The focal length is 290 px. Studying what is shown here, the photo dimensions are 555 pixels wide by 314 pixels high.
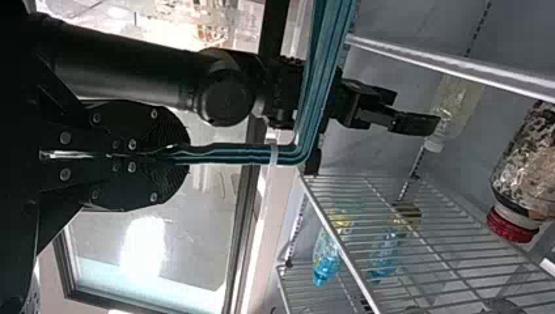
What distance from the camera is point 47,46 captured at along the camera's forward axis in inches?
10.16

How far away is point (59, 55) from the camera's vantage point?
261 mm

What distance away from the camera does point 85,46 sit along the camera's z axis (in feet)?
0.879

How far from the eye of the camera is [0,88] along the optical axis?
3.78 inches

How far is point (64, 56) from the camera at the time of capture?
0.862 feet

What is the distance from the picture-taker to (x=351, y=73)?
0.576m

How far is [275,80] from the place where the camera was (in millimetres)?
350

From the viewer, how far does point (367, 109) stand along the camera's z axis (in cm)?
34.3
